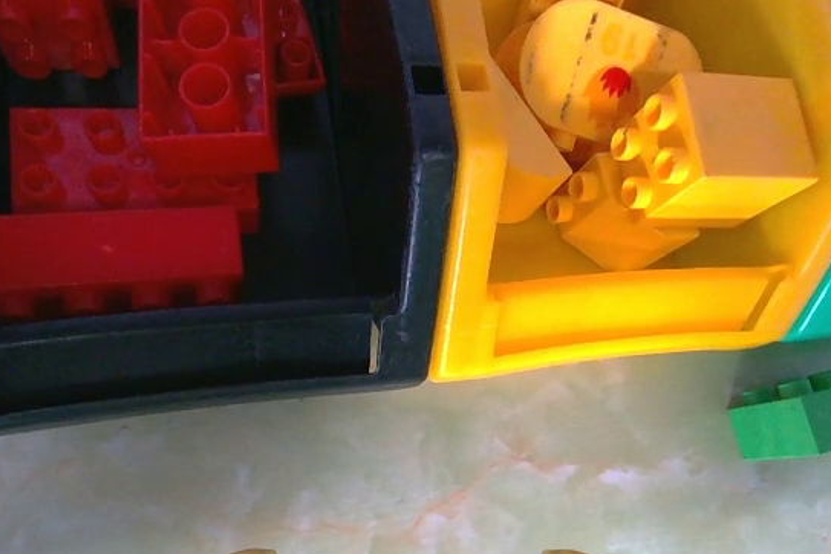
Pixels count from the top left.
Looking at the gripper, you'd find the orange-yellow bin seen at (525, 302) off to the right in this shot.
In image terms, to be aligned with the gripper, the green lego seen at (824, 412) must travel to the left.
The side of the image the orange-yellow bin seen at (525, 302) must move toward to reach the black bin seen at (334, 316) is the left.
Vertical direction of the green lego seen at (824, 412) from the black bin seen at (334, 316) in the frame: down
Vertical direction of the green lego seen at (824, 412) from the orange-yellow bin seen at (525, 302) in the frame: down
